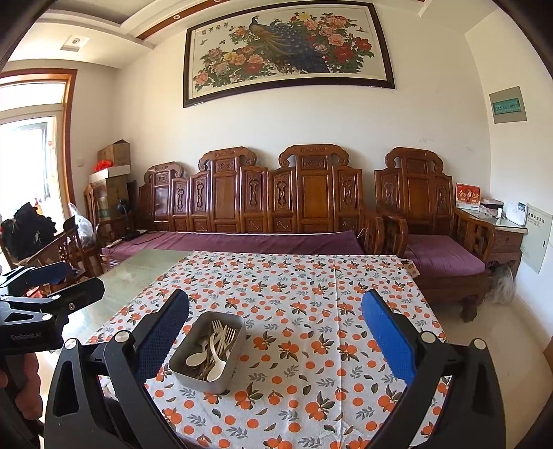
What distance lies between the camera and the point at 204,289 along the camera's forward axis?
705mm

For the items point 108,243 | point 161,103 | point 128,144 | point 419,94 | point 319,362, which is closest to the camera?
point 319,362

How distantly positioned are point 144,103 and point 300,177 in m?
1.874

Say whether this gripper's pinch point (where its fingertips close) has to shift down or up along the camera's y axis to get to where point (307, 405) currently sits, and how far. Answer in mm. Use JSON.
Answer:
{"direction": "down", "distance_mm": 284}

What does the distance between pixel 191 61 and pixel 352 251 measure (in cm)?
213.2

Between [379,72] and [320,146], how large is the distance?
83.9 centimetres

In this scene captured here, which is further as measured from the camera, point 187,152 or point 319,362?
point 187,152

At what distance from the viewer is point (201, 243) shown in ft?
4.815

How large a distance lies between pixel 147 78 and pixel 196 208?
5.467 ft

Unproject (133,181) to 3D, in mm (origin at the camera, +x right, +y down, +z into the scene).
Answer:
(-1574, -572, 1928)

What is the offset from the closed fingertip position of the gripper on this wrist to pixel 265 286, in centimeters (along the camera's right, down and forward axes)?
(-3.3, 14.7, 58.3)

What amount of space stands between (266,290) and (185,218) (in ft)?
4.488

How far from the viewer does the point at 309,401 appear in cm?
30.4

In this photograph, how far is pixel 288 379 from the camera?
36.2 cm

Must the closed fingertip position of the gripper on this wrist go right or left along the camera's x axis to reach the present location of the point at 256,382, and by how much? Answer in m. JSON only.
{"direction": "left", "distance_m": 0.039}

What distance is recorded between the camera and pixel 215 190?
169.2 cm

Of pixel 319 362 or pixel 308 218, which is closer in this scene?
pixel 319 362

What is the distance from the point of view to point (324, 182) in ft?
4.884

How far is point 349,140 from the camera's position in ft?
4.663

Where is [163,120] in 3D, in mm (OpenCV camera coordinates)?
(-1105, -1113, 1673)

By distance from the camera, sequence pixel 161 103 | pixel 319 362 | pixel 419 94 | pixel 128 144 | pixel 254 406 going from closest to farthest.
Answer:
pixel 254 406 < pixel 319 362 < pixel 419 94 < pixel 161 103 < pixel 128 144

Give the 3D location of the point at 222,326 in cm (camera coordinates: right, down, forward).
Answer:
(-13.8, 24.4, 50.6)

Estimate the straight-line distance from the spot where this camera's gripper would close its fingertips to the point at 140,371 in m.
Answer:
0.091

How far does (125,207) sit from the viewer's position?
1.660 meters

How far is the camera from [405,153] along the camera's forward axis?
4.269 ft

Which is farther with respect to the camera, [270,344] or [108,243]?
[108,243]

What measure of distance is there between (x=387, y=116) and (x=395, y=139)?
0.611 ft
